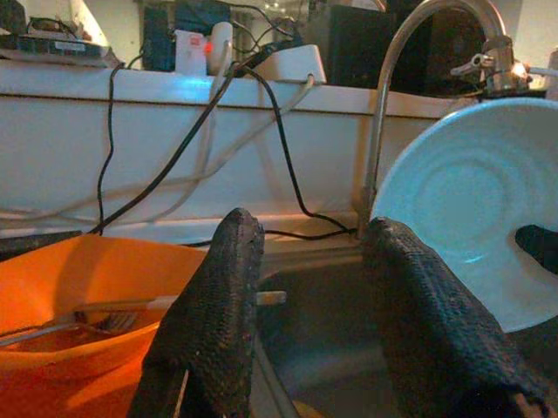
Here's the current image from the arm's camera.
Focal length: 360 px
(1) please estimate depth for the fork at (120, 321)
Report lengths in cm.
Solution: About 31.5 centimetres.
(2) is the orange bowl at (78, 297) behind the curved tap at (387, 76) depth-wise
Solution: No
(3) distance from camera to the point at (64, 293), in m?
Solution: Close to 0.334 metres.
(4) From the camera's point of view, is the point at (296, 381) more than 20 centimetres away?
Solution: Yes
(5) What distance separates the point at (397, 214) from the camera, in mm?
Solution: Looks like 256 millimetres.
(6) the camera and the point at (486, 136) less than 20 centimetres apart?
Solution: No
